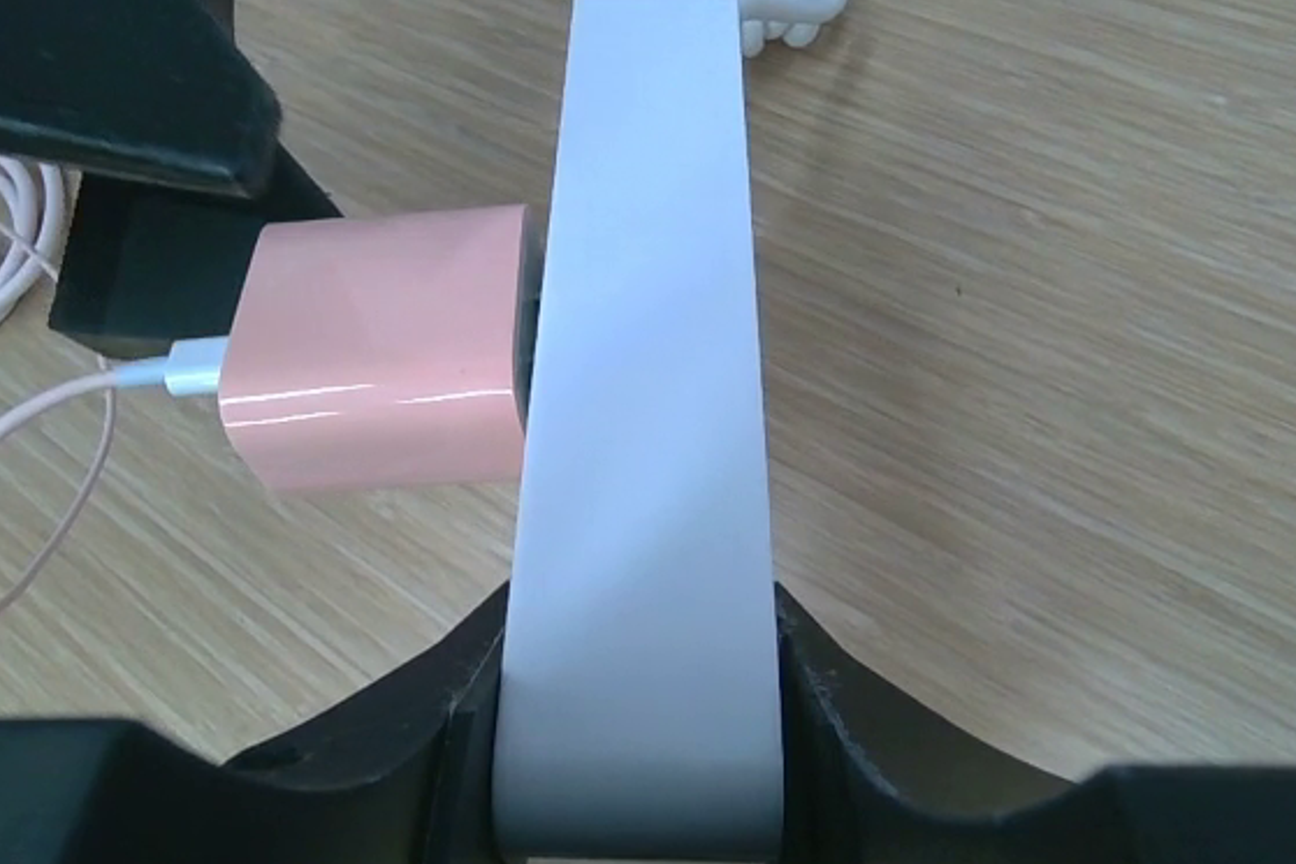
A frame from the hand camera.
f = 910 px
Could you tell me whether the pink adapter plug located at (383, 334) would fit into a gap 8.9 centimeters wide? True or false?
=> True
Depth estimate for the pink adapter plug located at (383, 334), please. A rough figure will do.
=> 13 centimeters
